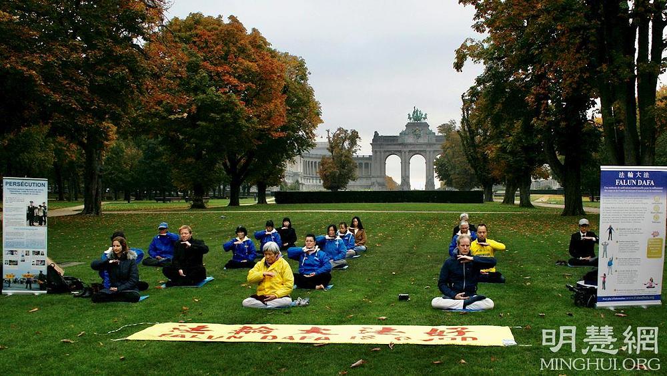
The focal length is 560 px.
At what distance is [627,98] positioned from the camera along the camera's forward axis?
21406mm

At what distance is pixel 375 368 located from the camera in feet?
21.5

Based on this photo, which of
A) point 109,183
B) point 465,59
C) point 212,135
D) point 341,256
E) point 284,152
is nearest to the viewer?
point 341,256

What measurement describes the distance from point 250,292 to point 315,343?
4.17 meters

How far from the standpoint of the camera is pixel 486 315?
904 centimetres

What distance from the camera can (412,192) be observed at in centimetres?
6081

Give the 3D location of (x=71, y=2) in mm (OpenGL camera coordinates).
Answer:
(-11213, 7942, -23922)

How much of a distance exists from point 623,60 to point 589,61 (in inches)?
131

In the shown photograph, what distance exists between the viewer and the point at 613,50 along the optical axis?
69.1 ft

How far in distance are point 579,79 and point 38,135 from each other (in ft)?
128

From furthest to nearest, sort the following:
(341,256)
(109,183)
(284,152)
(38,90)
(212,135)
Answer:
1. (109,183)
2. (284,152)
3. (212,135)
4. (38,90)
5. (341,256)

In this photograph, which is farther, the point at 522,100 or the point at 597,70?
the point at 522,100

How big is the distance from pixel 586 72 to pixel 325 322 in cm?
1971

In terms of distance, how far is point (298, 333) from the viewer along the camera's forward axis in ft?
26.3

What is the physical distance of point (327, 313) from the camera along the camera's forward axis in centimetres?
937

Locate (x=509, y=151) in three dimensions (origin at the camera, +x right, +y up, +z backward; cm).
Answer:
(1362, 278, -4312)

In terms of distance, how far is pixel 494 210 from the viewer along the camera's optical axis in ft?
135

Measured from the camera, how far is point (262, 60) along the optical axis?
136ft

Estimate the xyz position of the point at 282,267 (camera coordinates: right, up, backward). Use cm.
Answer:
(-95, -148, -1041)

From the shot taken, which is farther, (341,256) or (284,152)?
(284,152)

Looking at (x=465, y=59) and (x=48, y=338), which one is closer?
(x=48, y=338)

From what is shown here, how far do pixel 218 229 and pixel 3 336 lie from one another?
17.8m

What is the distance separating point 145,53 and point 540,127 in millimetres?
20411
